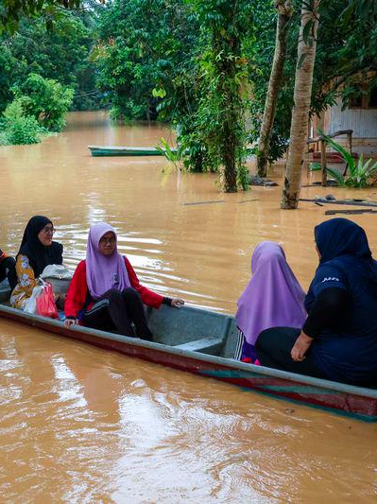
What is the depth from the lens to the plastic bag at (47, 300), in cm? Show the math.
Opposite edges: (44, 282), (51, 318)
Actual size across the line of sight ≈ 32.4 cm
Apparent size = √((51 − 44)² + (318 − 282)²) = 37 px
Focal length ≈ 710 px
Depth = focal length × actual size ÷ apparent size = 710 × 32.4 ÷ 37 = 621.7 cm
